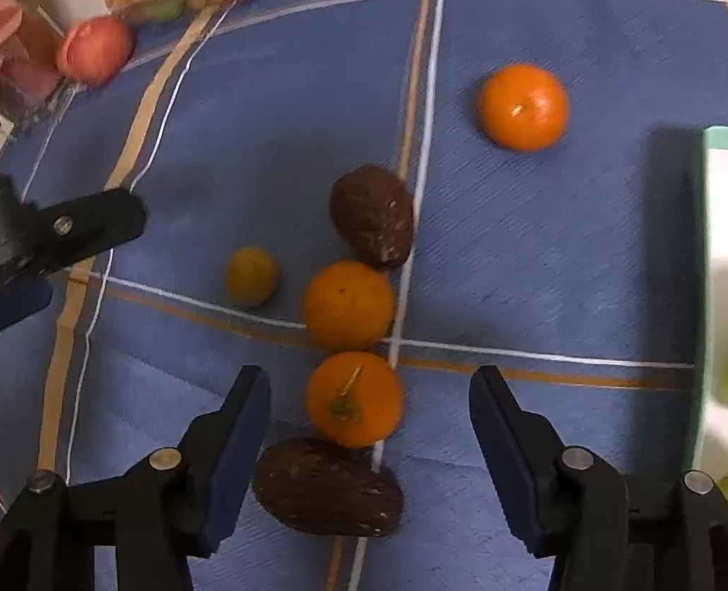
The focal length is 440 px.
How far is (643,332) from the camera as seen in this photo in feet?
0.46

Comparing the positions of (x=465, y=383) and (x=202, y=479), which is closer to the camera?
(x=202, y=479)

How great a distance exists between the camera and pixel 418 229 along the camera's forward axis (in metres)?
0.18

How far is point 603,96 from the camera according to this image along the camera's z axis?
16.8 centimetres

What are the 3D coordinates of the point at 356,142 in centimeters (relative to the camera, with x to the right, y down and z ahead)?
(-0.4, -7.7, 21.0)

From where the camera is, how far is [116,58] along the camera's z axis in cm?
34.1

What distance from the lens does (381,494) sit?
0.467 ft

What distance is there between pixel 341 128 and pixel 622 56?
6.11 inches

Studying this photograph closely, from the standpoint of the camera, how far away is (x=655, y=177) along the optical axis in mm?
151

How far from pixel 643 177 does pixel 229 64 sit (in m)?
0.28

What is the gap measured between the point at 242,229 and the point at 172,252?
1.97 inches

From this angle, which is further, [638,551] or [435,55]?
[435,55]

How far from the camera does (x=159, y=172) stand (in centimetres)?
26.3

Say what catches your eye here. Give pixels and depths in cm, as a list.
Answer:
- blue checked cloth (580, 237): 15.8 cm
- small yellow-green fruit (251, 276): 18.8 cm

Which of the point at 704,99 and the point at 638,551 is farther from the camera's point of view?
the point at 704,99

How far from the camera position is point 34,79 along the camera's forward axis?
1.204ft

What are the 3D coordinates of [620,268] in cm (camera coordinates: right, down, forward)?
(10.0, -0.9, 14.9)

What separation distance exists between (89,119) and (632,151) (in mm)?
445
